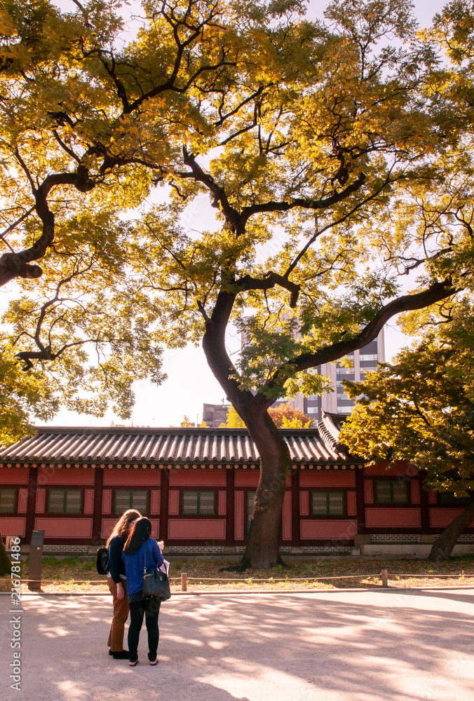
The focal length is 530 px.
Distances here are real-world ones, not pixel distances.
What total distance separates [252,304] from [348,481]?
252 inches

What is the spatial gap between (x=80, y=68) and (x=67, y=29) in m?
1.55

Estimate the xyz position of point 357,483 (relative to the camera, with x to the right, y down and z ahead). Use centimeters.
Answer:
(377, 417, 1661)

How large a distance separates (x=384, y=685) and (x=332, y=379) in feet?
204

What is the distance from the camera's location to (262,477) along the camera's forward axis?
1334cm

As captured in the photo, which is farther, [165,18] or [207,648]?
[165,18]

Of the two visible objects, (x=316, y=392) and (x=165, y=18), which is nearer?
(x=165, y=18)

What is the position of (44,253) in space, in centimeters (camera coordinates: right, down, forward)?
(-408, -206, 1124)

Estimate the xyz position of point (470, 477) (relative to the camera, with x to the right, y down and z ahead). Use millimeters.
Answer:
(6220, 3395, 14133)

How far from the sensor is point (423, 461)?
13086 mm

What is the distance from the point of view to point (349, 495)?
1656cm

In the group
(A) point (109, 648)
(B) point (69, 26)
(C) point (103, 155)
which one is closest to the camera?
(A) point (109, 648)

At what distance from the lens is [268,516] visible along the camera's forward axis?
13.0 meters

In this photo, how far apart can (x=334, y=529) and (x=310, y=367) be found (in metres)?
6.21

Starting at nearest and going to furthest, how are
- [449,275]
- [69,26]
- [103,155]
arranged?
[69,26], [103,155], [449,275]

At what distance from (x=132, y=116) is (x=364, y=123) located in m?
4.93

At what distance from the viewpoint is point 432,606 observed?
8203 millimetres

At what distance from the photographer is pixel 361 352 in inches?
2554

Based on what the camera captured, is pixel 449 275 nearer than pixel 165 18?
No

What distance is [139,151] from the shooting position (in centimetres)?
956

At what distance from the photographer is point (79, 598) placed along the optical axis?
374 inches

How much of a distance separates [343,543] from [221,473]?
426 centimetres

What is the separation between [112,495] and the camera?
16.5 m
